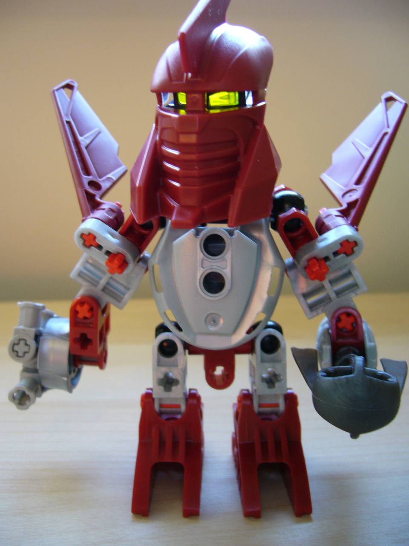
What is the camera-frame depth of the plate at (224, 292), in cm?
12.4
